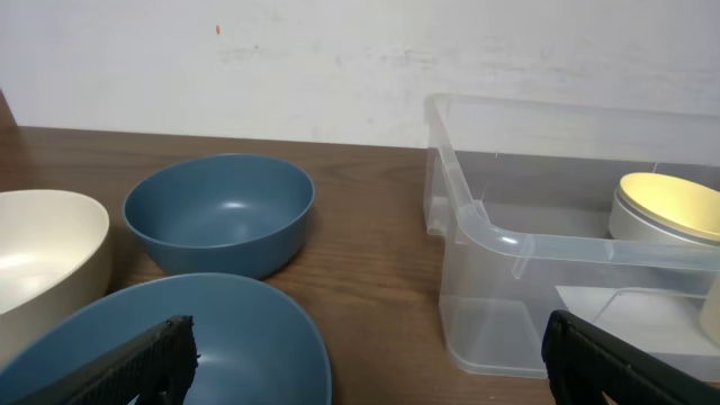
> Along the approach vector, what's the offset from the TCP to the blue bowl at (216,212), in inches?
11.2
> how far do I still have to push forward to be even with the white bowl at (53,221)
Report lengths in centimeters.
22.0
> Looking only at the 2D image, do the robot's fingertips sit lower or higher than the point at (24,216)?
Lower
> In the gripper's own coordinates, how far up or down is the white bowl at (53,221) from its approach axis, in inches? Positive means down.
+3.5
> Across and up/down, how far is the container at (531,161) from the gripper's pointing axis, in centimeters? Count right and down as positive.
(+20.4, +7.6)
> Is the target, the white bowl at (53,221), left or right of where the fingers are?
left
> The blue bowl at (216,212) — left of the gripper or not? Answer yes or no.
Yes
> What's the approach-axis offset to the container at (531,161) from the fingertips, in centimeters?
34.8
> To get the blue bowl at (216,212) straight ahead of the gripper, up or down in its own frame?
down
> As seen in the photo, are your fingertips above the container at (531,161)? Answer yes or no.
No
